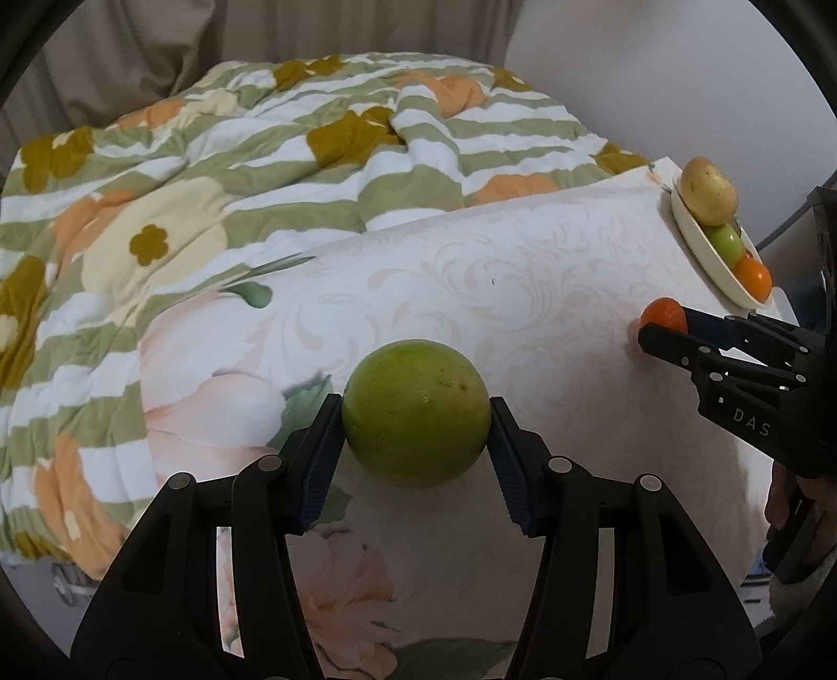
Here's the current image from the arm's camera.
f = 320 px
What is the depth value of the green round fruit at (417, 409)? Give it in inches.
around 3.4 in
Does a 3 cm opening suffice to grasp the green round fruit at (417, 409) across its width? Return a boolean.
false
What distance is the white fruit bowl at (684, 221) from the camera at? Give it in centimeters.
around 23.6 cm
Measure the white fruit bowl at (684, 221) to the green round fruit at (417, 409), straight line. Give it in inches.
around 13.4 in
